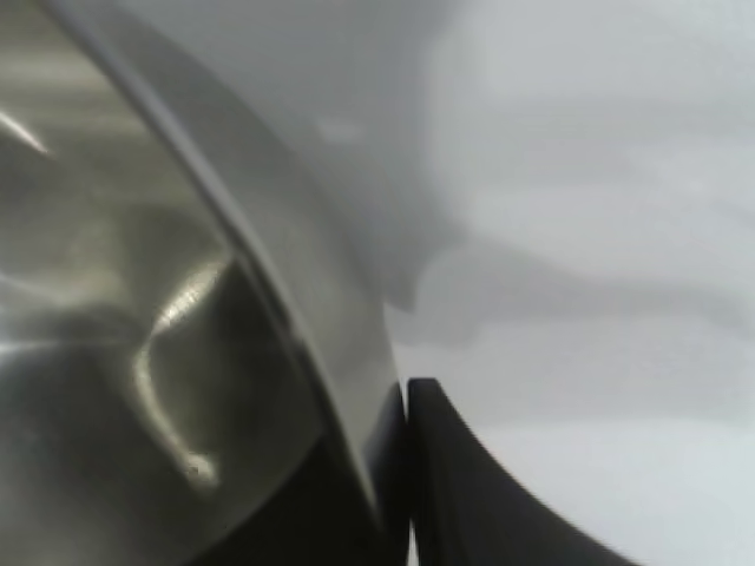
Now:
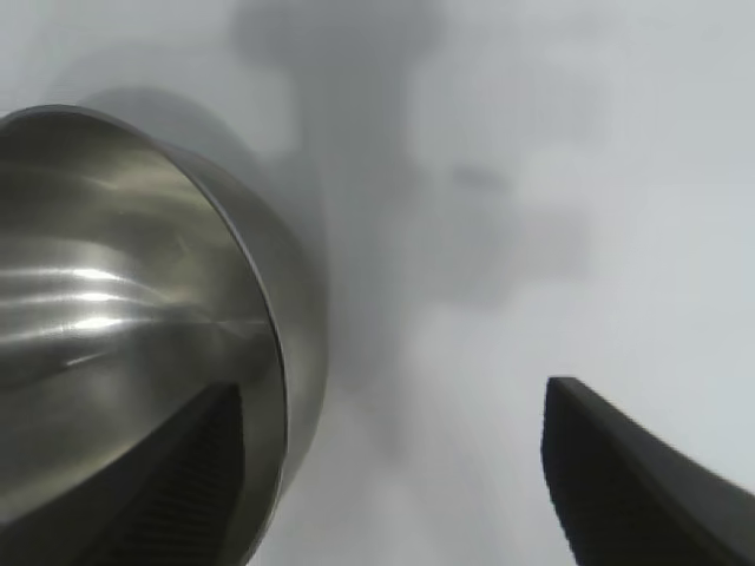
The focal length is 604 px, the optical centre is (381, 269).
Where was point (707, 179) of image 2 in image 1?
out of view
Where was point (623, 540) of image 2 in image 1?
on the gripper
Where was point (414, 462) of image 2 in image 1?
out of view
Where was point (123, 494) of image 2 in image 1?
on the gripper
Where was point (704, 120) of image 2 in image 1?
out of view
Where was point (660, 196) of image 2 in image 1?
out of view
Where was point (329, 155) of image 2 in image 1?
out of view
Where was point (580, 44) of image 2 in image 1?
out of view
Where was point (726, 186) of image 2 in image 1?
out of view
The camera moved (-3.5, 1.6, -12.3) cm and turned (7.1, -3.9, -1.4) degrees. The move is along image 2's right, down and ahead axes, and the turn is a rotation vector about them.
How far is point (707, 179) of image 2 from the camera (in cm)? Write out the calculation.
In image 1: out of view, so can't triangulate
Estimated depth ≈ 19.0 cm
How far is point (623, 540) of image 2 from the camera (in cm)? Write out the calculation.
In image 1: it moves with the camera, so can't triangulate
Estimated depth ≈ 8.8 cm
